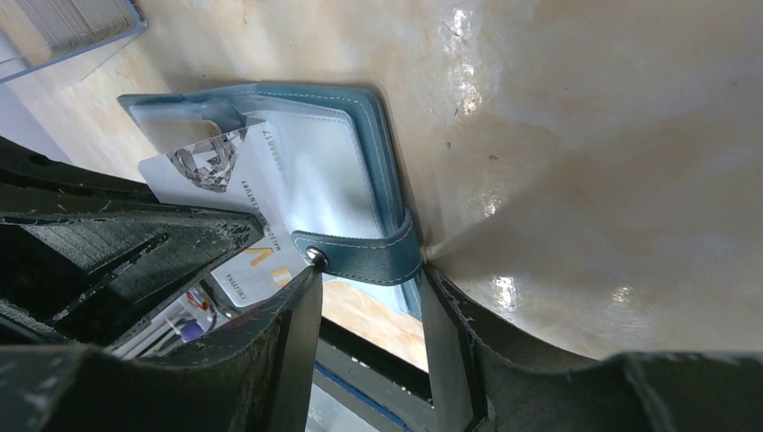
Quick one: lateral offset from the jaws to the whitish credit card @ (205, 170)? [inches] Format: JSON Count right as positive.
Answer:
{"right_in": -2.5}
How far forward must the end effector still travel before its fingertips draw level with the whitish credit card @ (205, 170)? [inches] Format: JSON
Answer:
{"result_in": 1.1}
